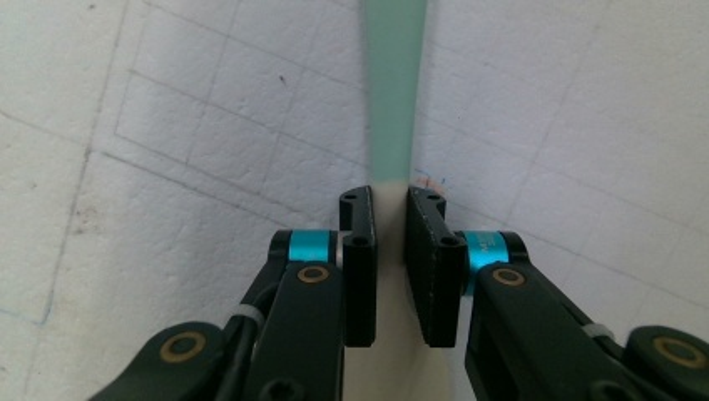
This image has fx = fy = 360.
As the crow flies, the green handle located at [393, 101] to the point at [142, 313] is 10.5 cm.
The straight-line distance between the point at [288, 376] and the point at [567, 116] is 10.0 cm.
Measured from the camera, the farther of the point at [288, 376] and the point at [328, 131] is the point at [328, 131].
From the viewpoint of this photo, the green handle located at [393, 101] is 10.4 cm away.
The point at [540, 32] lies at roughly 9.9 cm from the camera.
